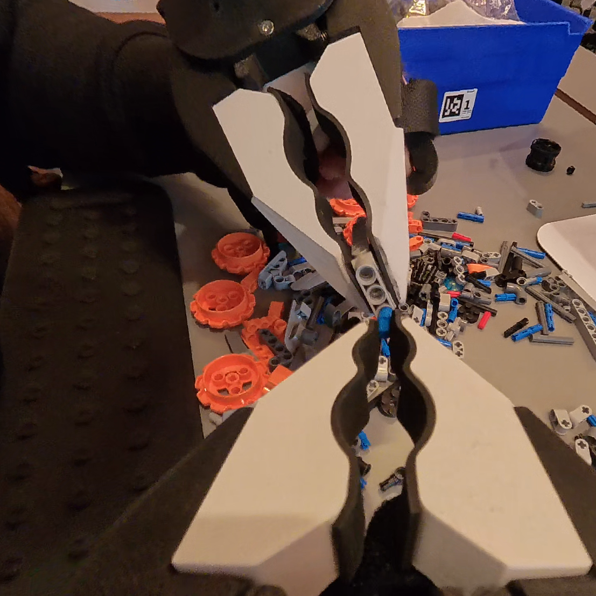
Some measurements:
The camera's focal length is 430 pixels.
Which is the closer of the two, the spot at pixel column 135, row 436 or the spot at pixel column 545, row 293?
spot at pixel column 135, row 436
how far is it the spot at pixel column 160, row 252 to the spot at pixel column 135, row 436
In centimeters, please. Digits only.
14.5
Q: distance between the spot at pixel column 122, row 576 and the spot at pixel column 492, row 13, in centimeters? Digits only.
65.6
What distance is the spot at pixel column 116, row 11 from the camera at, in centimeters? Digits only.
65.6
